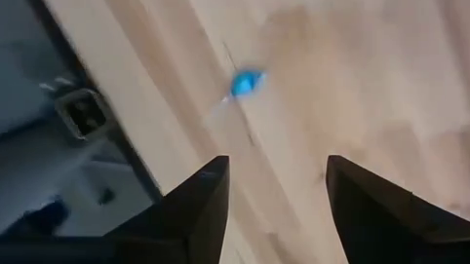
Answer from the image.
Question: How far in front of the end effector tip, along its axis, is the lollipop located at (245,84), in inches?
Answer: 7

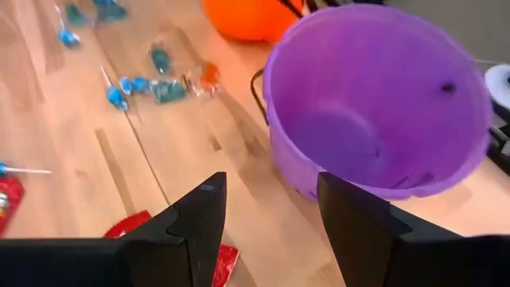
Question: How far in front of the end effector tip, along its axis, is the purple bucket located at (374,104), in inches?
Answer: 8

